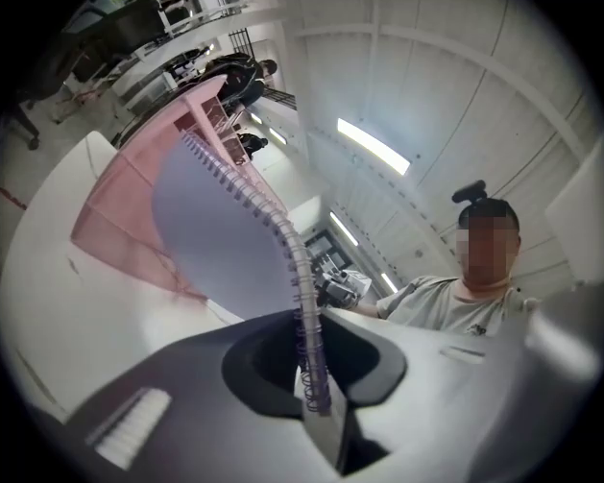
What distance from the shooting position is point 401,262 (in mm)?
2960

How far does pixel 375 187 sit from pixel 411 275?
2.233 m

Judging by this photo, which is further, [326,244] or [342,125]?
[326,244]

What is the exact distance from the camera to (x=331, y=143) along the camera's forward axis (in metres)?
2.564

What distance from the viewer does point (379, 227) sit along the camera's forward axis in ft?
9.959

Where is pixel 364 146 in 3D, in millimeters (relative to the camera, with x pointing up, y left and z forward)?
(1225, -801, 1573)

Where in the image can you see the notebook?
[225,245]

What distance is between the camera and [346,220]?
13.441ft

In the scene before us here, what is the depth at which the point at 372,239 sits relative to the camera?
3632mm

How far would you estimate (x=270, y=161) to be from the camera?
4.235 metres

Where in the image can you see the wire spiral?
[308, 360]

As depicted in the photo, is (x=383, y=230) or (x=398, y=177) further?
(x=383, y=230)

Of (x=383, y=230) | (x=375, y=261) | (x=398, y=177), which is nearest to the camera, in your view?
(x=398, y=177)

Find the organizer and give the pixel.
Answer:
[129,197]

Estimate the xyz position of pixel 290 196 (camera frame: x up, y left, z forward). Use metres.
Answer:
(1.190, 0.305, 3.699)

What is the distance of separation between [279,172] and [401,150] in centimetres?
333.5

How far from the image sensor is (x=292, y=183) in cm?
383.2

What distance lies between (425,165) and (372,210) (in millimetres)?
1633

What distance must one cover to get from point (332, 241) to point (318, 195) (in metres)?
1.895

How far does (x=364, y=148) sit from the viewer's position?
2059 millimetres
